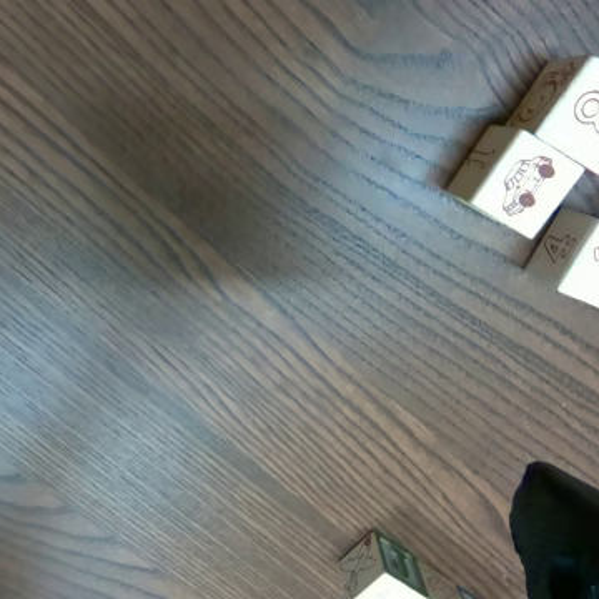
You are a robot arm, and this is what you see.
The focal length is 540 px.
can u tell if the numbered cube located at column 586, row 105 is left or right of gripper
right
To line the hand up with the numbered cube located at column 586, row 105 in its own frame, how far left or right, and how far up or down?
right by 4.9 inches; up by 2.0 inches
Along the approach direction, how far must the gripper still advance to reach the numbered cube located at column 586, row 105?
5.0 inches
